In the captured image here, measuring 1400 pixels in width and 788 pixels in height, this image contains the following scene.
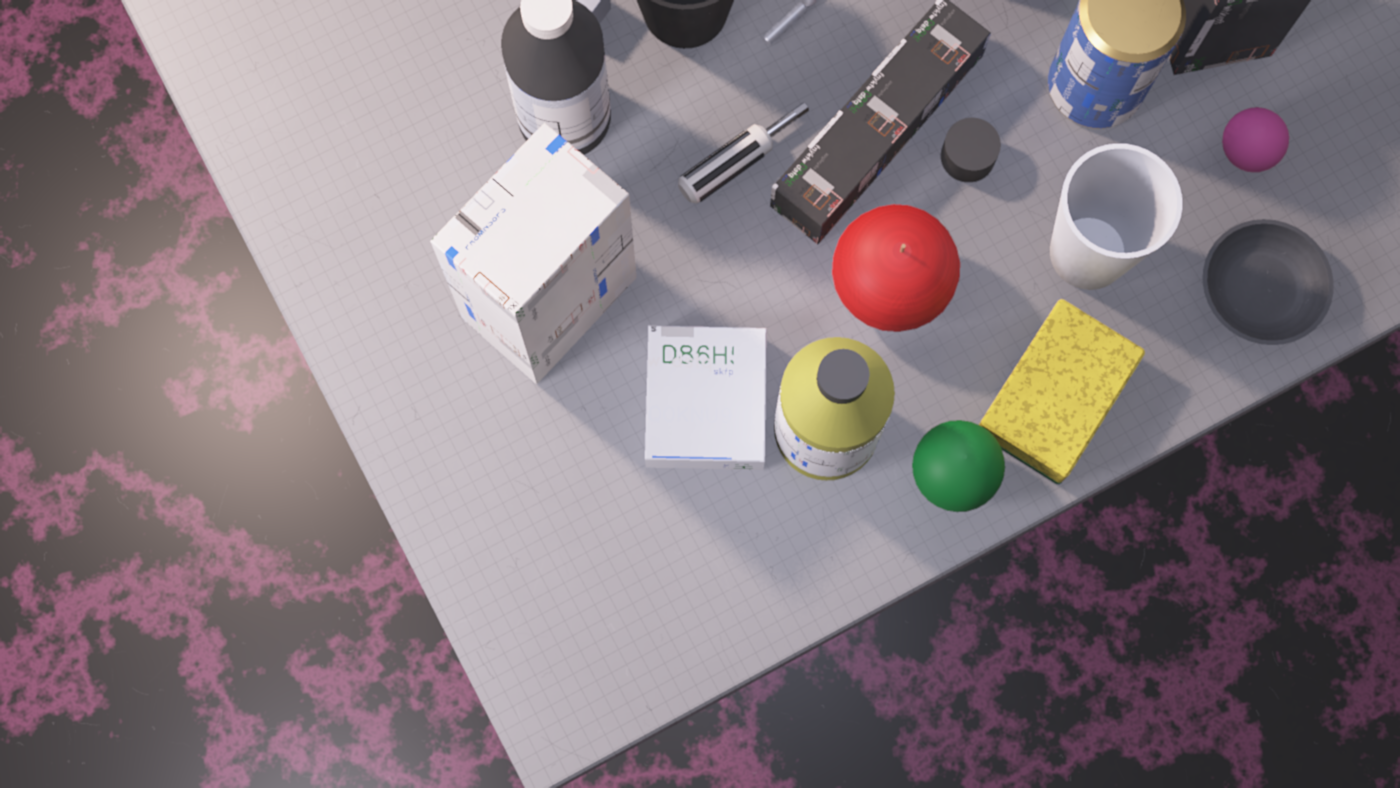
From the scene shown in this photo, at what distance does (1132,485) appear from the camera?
6.979 feet

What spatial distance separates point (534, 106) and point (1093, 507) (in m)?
1.04

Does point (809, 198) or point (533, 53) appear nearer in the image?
point (533, 53)

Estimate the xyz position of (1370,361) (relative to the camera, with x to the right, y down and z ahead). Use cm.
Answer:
(71.4, -3.5, 215.9)

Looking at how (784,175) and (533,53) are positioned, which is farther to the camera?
(784,175)

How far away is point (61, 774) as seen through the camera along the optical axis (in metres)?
2.05

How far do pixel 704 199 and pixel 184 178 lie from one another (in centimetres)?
103.6

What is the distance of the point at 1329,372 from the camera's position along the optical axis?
7.074ft

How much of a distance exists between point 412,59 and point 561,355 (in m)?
0.23

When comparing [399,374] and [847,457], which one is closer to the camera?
[847,457]

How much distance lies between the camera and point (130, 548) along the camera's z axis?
2.11m

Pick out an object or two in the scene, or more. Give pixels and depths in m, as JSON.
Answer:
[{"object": "bottle", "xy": [558, 71], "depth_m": 1.225}, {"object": "bowl", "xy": [1268, 282], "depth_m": 1.334}]

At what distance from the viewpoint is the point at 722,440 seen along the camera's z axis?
1.28 m

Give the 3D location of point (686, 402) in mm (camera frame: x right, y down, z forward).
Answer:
(-9, 5, 1288)

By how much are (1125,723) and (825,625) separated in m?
0.88

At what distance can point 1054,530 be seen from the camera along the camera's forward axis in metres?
2.12

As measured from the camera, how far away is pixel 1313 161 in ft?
4.45

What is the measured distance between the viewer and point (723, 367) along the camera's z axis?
129.4cm
